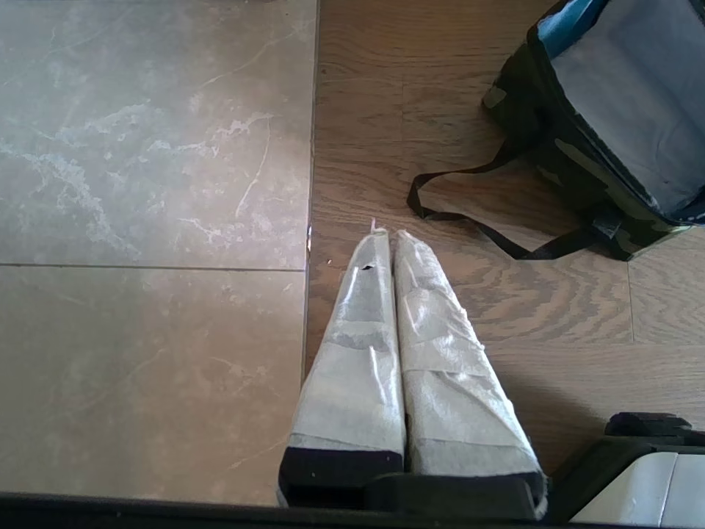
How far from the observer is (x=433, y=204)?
0.68 metres

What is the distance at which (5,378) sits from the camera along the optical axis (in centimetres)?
64.1

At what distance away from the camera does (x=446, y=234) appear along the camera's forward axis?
2.199 ft

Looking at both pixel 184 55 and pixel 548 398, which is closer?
pixel 548 398

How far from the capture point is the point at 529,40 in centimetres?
54.0

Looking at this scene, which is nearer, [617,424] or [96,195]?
[617,424]

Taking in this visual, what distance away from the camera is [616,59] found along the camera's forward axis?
69.1cm

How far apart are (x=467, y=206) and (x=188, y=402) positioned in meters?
0.47

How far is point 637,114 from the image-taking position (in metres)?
0.69

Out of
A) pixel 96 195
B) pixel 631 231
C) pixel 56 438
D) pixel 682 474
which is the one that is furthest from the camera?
pixel 96 195

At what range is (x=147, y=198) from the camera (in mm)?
683

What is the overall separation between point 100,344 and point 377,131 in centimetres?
49.2

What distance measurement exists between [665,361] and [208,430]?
0.61m

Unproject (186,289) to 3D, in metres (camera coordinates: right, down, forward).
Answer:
(-0.232, 0.035, 0.654)

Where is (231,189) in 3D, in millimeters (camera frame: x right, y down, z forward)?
(-178, -109, 686)

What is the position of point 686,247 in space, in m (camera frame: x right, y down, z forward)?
(0.457, -0.024, 0.662)

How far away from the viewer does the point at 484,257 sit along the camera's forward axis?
66.3 centimetres

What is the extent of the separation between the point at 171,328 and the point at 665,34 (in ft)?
2.44

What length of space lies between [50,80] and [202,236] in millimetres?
355

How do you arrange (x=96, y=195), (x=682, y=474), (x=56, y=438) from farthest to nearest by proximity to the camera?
1. (x=96, y=195)
2. (x=56, y=438)
3. (x=682, y=474)

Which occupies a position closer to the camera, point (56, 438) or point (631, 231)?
point (631, 231)

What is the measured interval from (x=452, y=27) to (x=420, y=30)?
4.8 centimetres

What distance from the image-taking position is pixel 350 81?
0.72 m
